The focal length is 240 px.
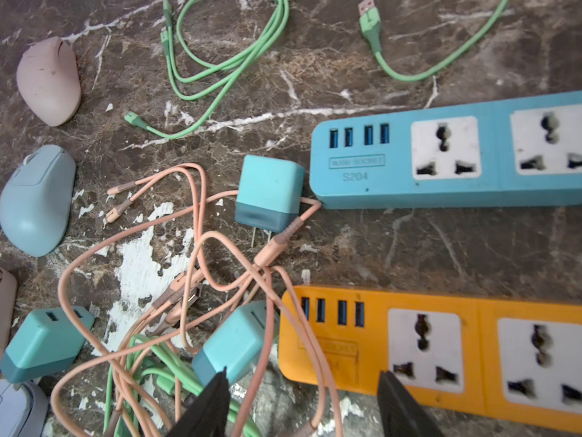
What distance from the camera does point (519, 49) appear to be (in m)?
0.160

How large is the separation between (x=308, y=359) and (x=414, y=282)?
8.0cm

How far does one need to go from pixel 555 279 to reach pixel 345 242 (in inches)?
4.73

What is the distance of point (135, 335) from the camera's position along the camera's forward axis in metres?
0.183

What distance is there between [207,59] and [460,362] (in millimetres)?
303

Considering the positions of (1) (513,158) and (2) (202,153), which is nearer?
(1) (513,158)

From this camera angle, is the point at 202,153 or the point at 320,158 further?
the point at 202,153

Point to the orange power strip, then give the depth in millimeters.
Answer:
(480, 340), 114 millimeters

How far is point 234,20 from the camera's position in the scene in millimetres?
249

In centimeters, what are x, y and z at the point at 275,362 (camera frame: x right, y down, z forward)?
(-1.0, 9.5, 17.3)

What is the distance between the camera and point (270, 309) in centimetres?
13.6

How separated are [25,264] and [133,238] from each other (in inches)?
5.86

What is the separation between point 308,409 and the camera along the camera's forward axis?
0.160 m

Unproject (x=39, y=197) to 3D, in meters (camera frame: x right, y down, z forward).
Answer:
(-0.244, -0.019, 0.248)

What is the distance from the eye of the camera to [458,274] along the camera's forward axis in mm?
147

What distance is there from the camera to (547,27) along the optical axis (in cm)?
15.6

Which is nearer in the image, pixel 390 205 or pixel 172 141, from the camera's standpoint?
pixel 390 205

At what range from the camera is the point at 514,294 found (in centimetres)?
13.6
